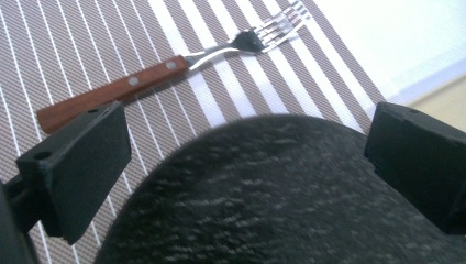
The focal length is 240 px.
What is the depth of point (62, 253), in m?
0.129
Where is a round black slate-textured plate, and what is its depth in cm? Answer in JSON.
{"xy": [267, 195], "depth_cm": 14.2}
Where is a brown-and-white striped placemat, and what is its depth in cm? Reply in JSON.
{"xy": [76, 43], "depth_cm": 16.9}
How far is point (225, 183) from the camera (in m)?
0.139
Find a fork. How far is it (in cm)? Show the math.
Position in the image: (257, 40)
Edge pixels: (42, 127), (309, 14)
Span in the image = √((309 - 42)² + (127 - 14)²) = 290 px
Physical span ≈ 21.5 cm
Depth = focal length × physical span / span in the image = 240 × 21.5 / 290 = 17.8 cm
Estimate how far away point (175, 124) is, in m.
0.159
